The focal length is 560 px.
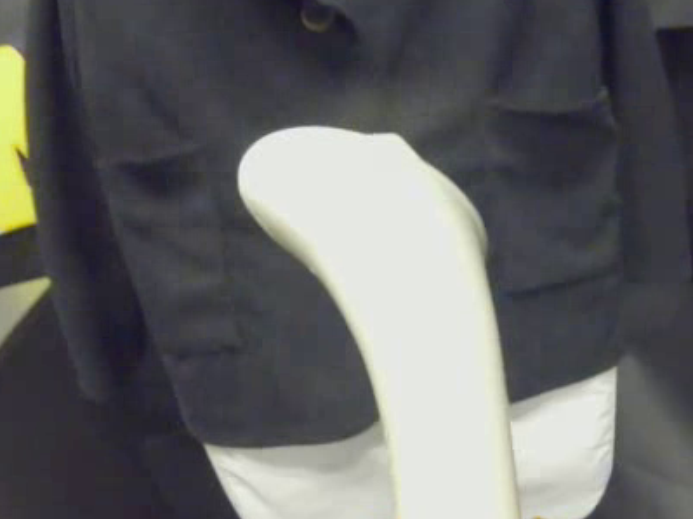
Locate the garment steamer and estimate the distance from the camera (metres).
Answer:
(422, 401), 0.127 metres

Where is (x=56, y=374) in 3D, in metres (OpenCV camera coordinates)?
(-0.274, 0.110, 0.454)

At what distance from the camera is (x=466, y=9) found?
1.050ft

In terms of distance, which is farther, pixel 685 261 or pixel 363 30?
pixel 685 261

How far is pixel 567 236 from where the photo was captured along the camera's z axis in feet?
1.155

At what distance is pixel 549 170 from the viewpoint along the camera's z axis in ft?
1.121

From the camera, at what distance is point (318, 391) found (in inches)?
14.15

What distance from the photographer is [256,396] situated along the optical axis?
36.6 centimetres

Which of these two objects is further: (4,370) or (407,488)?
(4,370)

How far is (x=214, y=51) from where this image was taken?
0.318m

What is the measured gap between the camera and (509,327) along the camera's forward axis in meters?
0.366

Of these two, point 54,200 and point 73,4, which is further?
point 54,200

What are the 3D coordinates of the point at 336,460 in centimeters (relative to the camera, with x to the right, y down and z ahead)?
(-1.3, 16.5, 38.2)

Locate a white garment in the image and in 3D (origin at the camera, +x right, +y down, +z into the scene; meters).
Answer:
[561,453], at (0.169, 0.181, 0.401)

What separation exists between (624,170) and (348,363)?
246mm

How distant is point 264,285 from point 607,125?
0.836ft

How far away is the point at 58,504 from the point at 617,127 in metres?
0.558

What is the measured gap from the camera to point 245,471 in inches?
15.22

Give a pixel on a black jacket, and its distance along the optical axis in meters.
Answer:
(353,106), 0.331 meters

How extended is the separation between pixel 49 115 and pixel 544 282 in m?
0.390
